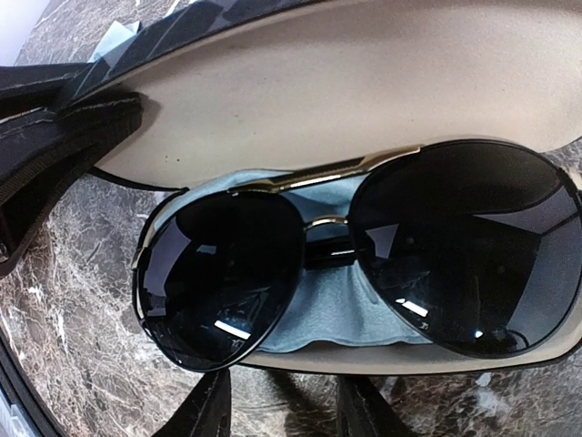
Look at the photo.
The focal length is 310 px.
**closest to cam between pixel column 70, row 127 and pixel column 309, row 322?**
Pixel column 70, row 127.

**Camera distance of pixel column 123, row 137? Round it.**
3 inches.

**Give the 3D distance separating pixel column 123, row 137 and pixel column 466, row 361. Round it.**
4 inches.

**What's the depth to pixel column 365, row 151? Round it.**
3 inches.

**Estimate the camera's range to pixel column 264, row 323. Round it.**
3 inches.

**If you stretched a string from pixel column 259, row 143 straight to pixel column 70, row 127, how long would it be? Round it.**
2 inches.

**Judge whether pixel column 466, row 361 lies more than 1 inch away from the camera. (yes/no)**
Yes.

